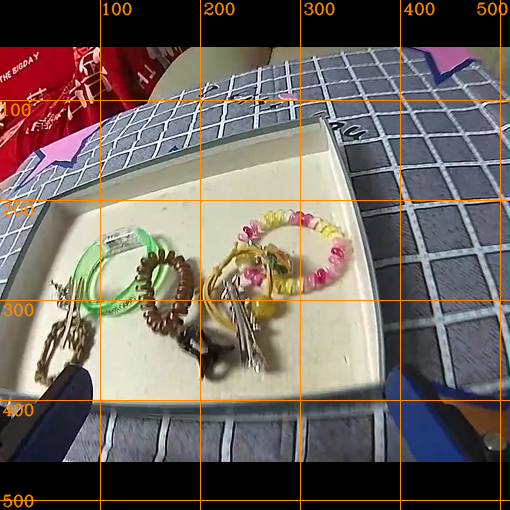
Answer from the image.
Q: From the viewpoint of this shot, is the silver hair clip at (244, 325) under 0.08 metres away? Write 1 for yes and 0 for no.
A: 0
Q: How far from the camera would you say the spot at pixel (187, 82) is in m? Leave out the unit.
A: 0.650
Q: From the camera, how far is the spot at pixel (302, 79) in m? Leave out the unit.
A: 0.386
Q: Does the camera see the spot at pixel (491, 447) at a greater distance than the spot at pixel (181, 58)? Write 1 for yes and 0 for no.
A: 0
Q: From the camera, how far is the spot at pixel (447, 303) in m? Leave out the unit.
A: 0.176
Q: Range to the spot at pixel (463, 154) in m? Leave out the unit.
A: 0.243
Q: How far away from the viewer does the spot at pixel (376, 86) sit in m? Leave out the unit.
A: 0.337
